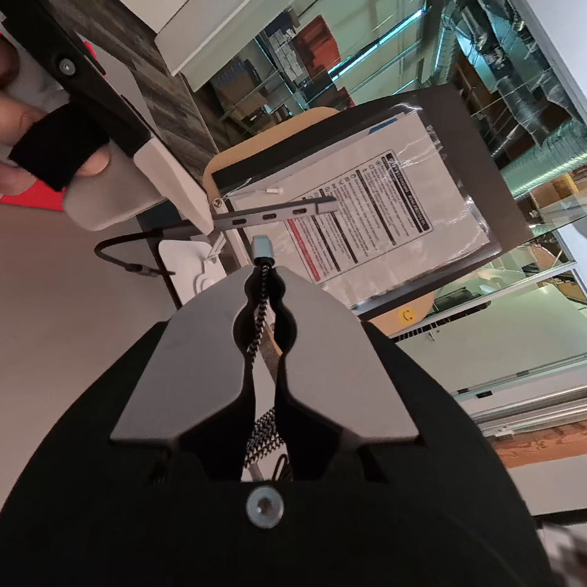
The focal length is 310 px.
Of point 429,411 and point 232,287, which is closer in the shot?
point 429,411

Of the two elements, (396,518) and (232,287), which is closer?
(396,518)

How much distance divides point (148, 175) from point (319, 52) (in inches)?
167.25

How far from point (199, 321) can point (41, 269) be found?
0.328 meters

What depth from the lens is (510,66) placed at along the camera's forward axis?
11.500 feet

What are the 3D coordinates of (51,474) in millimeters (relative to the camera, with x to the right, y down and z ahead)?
(-45, 34, 55)

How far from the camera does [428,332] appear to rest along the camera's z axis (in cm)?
454.4

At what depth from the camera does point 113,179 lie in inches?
5.70

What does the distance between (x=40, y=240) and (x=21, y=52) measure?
262 millimetres

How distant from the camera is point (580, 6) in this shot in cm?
208.2

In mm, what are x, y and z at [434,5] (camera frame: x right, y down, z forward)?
(1888, -3933, 4392)

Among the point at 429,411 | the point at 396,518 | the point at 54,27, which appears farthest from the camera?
the point at 54,27

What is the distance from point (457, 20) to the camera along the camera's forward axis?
3640mm

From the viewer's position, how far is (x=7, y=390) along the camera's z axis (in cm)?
24.9

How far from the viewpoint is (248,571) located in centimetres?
4.4

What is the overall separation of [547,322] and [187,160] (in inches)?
167.63

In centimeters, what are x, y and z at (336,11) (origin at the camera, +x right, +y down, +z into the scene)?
(50.6, -345.0, 384.6)

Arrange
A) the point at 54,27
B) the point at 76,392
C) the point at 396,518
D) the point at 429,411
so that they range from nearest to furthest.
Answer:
the point at 396,518
the point at 429,411
the point at 54,27
the point at 76,392

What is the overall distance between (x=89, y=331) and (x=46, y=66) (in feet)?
0.953

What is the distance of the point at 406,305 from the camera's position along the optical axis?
445 millimetres

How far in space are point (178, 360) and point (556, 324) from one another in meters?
4.783

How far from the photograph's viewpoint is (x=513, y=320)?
13.378 ft
